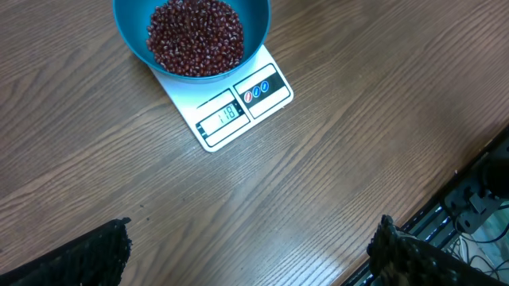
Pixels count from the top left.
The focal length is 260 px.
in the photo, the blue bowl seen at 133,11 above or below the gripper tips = above
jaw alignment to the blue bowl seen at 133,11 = left: 14.2 cm, up: 7.9 cm
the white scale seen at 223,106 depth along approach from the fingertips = 27.2 cm
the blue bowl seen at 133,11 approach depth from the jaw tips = 26.3 cm
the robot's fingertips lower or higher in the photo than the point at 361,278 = higher
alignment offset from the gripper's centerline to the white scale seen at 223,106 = left: 4.3 cm, down: 3.9 cm
